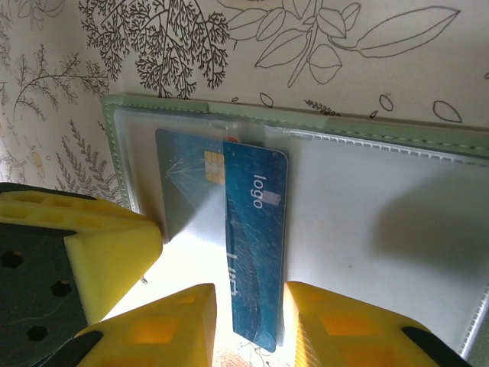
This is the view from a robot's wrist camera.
1. With pixel columns counted from the left edge, is the centre column minus the open card holder at x=397, y=245's column negative or positive?
negative
2. If the left and right halves of the photo were swapped, would the part of the open card holder at x=397, y=245 end up in the left half?
yes
